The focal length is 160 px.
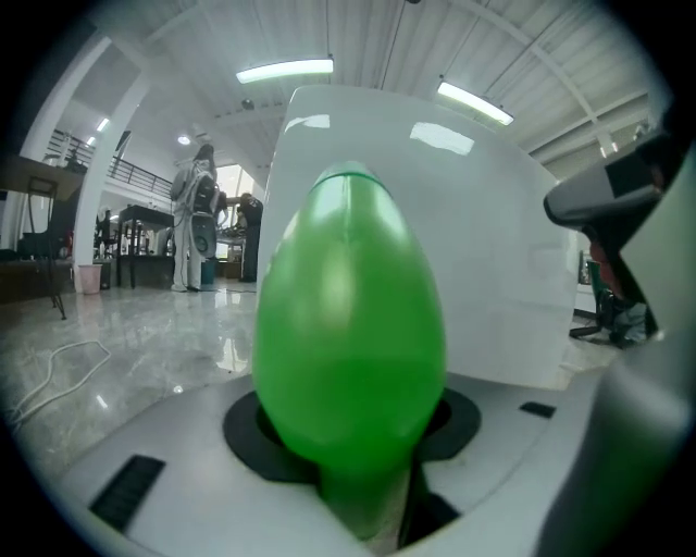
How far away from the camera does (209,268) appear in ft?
6.203

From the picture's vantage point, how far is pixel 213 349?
476 mm

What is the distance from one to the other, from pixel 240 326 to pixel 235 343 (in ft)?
0.635

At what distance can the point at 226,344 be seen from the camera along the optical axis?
0.538 m

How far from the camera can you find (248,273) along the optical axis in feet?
7.771

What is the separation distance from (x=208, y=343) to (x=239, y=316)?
0.394 metres

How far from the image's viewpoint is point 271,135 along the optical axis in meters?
2.473

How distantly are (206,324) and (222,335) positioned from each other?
190mm

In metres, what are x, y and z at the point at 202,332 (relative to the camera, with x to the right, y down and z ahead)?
(-0.673, 0.240, 0.585)

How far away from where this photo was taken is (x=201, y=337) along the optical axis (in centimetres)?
53.8

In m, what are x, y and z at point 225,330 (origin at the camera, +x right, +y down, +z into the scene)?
(-0.595, 0.241, 0.660)

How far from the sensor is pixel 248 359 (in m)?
0.472

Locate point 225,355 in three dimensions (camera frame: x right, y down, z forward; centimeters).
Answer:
(-43.4, 26.3, 46.4)

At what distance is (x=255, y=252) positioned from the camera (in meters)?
2.337

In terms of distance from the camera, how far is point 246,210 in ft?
7.523
